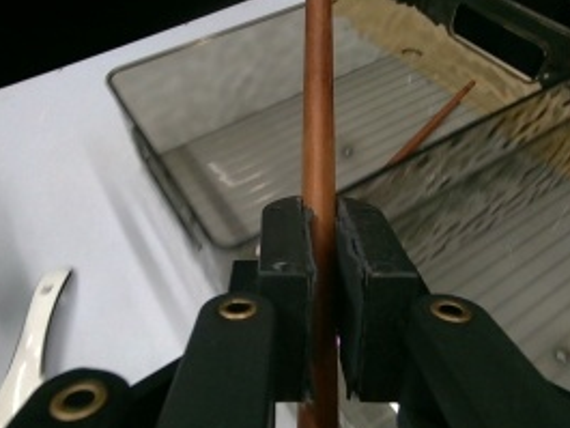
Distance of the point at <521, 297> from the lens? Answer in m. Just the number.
0.260
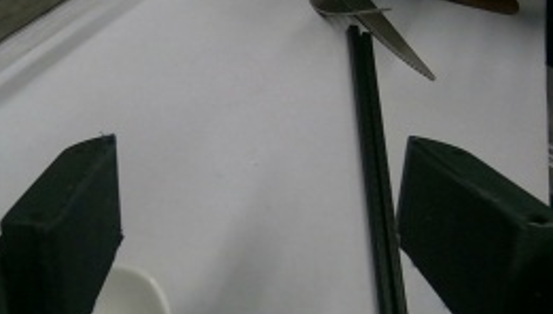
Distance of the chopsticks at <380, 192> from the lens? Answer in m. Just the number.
0.210
